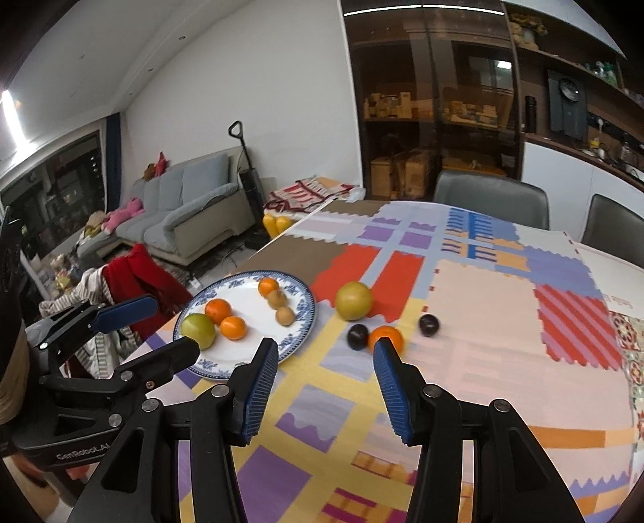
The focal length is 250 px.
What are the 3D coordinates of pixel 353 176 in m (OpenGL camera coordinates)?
(0.188, 0.703, -1.615)

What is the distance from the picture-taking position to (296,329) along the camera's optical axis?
30.7 centimetres

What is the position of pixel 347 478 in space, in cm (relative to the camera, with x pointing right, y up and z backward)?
(1.9, -17.5, -16.3)

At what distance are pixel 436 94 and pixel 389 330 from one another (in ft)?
3.81

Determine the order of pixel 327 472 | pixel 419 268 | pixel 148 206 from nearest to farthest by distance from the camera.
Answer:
pixel 327 472, pixel 419 268, pixel 148 206

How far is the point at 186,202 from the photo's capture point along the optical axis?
2.22 m

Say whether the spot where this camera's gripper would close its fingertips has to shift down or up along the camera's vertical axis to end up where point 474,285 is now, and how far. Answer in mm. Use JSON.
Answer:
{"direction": "up", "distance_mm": 23}

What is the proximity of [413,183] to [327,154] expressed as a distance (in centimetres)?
69.1

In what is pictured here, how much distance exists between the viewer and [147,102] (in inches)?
83.03

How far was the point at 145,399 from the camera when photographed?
0.08m

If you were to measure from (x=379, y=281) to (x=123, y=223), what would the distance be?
3671 millimetres

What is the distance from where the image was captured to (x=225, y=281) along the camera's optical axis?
411 mm

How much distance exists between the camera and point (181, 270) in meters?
1.97

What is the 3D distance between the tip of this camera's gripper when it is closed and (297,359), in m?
0.17

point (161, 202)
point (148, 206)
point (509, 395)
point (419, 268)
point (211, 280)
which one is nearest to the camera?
point (509, 395)

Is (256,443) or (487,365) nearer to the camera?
(256,443)

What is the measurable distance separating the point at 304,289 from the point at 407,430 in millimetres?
312

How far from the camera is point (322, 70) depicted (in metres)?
1.23

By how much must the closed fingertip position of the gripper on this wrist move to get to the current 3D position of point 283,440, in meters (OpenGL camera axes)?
(-0.042, -0.120, -0.071)

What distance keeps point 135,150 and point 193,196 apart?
2.40m

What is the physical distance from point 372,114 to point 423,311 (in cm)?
121.8

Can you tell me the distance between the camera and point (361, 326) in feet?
0.93

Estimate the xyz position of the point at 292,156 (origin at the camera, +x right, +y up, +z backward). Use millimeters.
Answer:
(-263, 935, -1744)

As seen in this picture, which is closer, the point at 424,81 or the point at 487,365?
the point at 487,365

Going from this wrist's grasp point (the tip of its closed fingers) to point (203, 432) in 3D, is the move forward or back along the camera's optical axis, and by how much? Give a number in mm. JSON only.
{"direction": "back", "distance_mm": 75}

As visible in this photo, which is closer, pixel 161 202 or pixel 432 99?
pixel 432 99

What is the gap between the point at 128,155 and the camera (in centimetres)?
289.8
